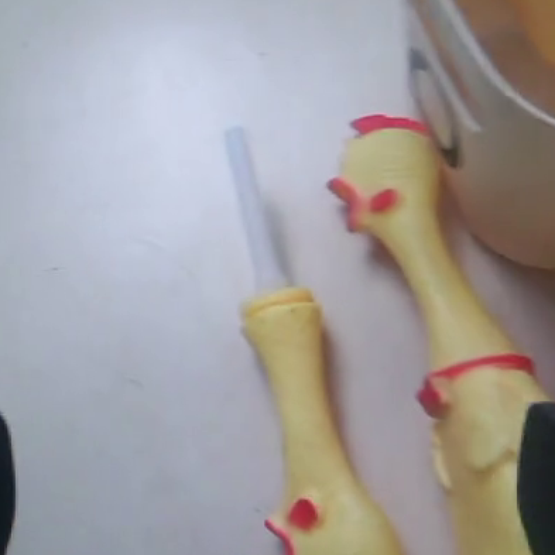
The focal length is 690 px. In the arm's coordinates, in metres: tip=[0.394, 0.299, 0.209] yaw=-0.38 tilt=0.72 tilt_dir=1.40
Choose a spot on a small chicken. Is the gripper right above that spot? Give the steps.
Small chicken: at (325, 483)
Going straight down, the gripper lands at: (334, 497)
Error right in the image ≈ -0.004 m
Error up in the image ≈ 0.006 m
Image right, in the arm's axes = (cos(yaw), sin(yaw)) = (cos(-0.38), sin(-0.38)) = (0.929, -0.371)
Image up, in the arm's axes = (-sin(yaw), cos(yaw)) = (0.371, 0.929)
Move = error right × image right + error up × image up = -0.004 × (0.929, -0.371) + 0.006 × (0.371, 0.929) = (-0.001, 0.007) m
Goal = tip + move = (0.394, 0.299) + (-0.001, 0.007) = (0.393, 0.306) m
Distance to move = √((-0.001)² + 0.007²) = 0.007 m
Lined up (within 0.02 m)? 0.007 < 0.02, so yes
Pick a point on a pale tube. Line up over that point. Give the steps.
Pale tube: at (256, 208)
Going straight down, the gripper lands at: (334, 497)
Error right in the image ≈ -0.043 m
Error up in the image ≈ 0.154 m
Image right, in the arm's axes = (cos(yaw), sin(yaw)) = (cos(-0.38), sin(-0.38)) = (0.929, -0.371)
Image up, in the arm's axes = (-sin(yaw), cos(yaw)) = (0.371, 0.929)
Move = error right × image right + error up × image up = -0.043 × (0.929, -0.371) + 0.154 × (0.371, 0.929) = (0.017, 0.159) m
Goal = tip + move = (0.394, 0.299) + (0.017, 0.159) = (0.411, 0.458) m
Distance to move = √(0.017² + 0.159²) = 0.160 m
Lined up already (within 0.02 m)? 0.160 ≥ 0.02, so no
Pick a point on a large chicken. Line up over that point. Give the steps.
Large chicken: at (452, 328)
Going straight down, the gripper lands at: (334, 497)
Error right in the image ≈ 0.051 m
Error up in the image ≈ 0.068 m
Image right, in the arm's axes = (cos(yaw), sin(yaw)) = (cos(-0.38), sin(-0.38)) = (0.929, -0.371)
Image up, in the arm's axes = (-sin(yaw), cos(yaw)) = (0.371, 0.929)
Move = error right × image right + error up × image up = 0.051 × (0.929, -0.371) + 0.068 × (0.371, 0.929) = (0.073, 0.044) m
Goal = tip + move = (0.394, 0.299) + (0.073, 0.044) = (0.467, 0.343) m
Distance to move = √(0.073² + 0.044²) = 0.085 m
Lined up already (within 0.02 m)? 0.085 ≥ 0.02, so no
